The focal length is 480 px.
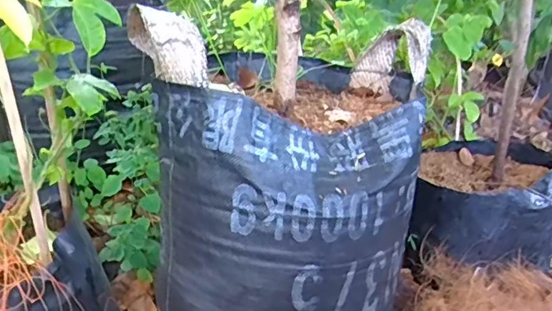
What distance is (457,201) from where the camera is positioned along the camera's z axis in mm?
758

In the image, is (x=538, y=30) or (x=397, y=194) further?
(x=538, y=30)

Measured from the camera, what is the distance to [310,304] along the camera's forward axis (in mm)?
574

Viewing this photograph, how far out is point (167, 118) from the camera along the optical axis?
57.4 centimetres

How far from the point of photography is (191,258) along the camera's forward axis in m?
0.60

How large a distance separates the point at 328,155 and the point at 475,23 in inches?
22.50

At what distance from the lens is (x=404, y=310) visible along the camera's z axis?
778 millimetres

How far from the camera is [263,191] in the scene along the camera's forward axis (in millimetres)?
528

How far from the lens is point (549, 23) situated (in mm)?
1052

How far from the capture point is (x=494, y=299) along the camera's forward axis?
29.52 inches

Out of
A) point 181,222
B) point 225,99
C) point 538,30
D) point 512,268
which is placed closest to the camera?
point 225,99

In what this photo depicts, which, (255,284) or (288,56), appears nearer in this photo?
(255,284)

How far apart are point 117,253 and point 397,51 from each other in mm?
561

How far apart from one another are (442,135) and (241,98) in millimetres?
676

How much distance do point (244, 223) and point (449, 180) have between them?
1.431 feet

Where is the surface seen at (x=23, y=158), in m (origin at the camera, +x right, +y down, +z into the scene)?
(-0.252, 0.003, 0.476)

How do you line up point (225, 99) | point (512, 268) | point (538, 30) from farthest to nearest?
point (538, 30) > point (512, 268) > point (225, 99)

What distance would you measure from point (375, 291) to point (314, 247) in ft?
0.44

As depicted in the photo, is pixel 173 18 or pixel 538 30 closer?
pixel 173 18

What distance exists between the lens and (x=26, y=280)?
0.52 meters

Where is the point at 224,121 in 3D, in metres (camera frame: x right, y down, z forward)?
(-0.057, -0.037, 0.531)

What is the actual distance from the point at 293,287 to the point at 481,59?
1.24 metres

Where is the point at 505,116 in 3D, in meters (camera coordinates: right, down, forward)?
(0.371, -0.062, 0.777)
